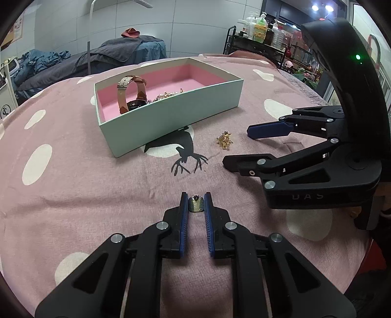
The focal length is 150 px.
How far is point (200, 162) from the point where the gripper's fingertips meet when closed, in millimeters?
37

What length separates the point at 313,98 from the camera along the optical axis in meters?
0.379

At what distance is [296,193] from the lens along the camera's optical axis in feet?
0.226

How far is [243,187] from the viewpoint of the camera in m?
0.131

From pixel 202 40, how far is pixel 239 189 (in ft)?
4.559

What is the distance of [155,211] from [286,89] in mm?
407

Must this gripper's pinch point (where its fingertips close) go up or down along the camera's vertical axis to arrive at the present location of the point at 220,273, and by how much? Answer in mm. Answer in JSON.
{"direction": "down", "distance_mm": 44}

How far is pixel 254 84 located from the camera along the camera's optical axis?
0.293 meters

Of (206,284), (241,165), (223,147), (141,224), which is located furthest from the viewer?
(223,147)

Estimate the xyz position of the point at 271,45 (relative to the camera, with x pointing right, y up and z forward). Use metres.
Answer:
(0.483, 0.714, 0.659)

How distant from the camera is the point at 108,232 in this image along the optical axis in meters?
0.092

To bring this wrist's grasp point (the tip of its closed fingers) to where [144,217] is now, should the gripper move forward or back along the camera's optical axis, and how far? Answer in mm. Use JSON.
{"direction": "back", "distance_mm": 24}

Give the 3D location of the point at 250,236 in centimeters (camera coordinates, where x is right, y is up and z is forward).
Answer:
(2.9, -4.2, 6.8)

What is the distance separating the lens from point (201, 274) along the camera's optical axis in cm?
7.8

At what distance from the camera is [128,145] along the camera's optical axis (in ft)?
0.500

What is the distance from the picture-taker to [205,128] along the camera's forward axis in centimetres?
18.8

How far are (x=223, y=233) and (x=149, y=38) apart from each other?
3.750ft

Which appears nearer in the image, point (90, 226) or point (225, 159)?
point (90, 226)

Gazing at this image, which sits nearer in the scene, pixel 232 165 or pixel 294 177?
pixel 294 177

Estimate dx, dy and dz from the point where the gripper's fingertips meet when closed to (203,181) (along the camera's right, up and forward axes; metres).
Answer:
(0.007, 0.013, 0.006)

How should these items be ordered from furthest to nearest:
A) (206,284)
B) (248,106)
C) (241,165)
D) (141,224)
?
(248,106) → (241,165) → (141,224) → (206,284)

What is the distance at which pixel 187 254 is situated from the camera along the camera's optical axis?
0.089m

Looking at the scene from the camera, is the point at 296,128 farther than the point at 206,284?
Yes

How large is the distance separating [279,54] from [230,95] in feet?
2.829

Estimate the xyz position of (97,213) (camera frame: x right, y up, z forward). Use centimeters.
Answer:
(-8.3, -4.7, 10.2)

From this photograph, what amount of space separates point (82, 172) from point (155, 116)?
0.100 metres

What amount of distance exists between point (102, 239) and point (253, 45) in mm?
1010
